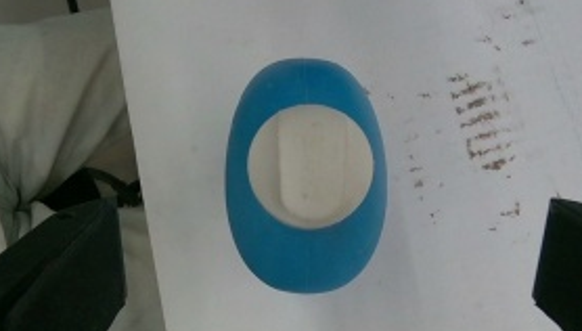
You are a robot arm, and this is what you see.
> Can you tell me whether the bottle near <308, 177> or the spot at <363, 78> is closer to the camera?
the bottle near <308, 177>
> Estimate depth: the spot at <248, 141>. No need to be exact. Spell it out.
fourteen centimetres
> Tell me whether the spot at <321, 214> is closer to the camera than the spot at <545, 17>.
yes
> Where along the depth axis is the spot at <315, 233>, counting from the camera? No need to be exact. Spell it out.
thirteen centimetres
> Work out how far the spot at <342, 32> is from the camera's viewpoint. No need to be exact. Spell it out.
thirty-three centimetres
